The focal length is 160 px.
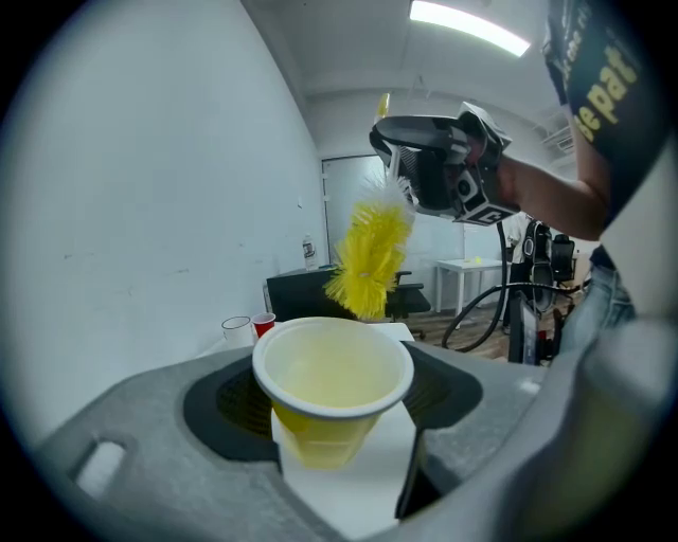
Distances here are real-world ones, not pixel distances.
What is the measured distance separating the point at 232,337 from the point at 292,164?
50.99 inches

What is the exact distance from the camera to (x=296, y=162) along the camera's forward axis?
1.19 m

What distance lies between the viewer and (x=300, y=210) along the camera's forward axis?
1.28 m

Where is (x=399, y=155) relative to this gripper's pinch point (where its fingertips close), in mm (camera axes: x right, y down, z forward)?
(61, -183, 41)

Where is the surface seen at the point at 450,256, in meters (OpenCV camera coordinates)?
(1.658, -0.190, 2.078)

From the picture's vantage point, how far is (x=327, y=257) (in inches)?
88.92

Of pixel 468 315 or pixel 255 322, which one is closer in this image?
pixel 255 322

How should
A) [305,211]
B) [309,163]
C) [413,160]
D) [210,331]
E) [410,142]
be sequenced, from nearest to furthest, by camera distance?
1. [410,142]
2. [413,160]
3. [210,331]
4. [305,211]
5. [309,163]

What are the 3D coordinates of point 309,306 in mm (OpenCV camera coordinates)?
(-132, 171, 717)

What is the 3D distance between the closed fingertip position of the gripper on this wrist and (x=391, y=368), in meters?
0.05

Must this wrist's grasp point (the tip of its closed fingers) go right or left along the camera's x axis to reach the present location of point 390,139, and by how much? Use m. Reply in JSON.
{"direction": "right", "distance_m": 0.046}

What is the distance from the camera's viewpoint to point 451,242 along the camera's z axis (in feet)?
6.73

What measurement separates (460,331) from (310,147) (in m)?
2.91

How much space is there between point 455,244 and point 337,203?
182.3cm

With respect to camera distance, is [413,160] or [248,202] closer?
[413,160]

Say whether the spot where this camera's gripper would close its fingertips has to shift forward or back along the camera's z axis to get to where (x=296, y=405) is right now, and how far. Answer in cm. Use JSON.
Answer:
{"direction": "back", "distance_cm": 6.9}

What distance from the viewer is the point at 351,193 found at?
2095 millimetres

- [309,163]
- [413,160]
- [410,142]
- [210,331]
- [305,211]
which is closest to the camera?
[410,142]

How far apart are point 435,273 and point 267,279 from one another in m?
2.27

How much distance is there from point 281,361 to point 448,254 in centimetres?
261.2

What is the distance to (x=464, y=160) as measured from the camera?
139 mm

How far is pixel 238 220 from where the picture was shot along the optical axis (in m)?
0.57

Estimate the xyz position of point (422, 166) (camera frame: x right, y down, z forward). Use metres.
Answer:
(0.104, -0.128, 0.165)

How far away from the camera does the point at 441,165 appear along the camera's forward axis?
0.16 metres

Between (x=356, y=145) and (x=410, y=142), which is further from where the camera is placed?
(x=356, y=145)

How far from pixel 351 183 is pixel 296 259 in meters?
1.53

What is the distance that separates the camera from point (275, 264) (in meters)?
0.88
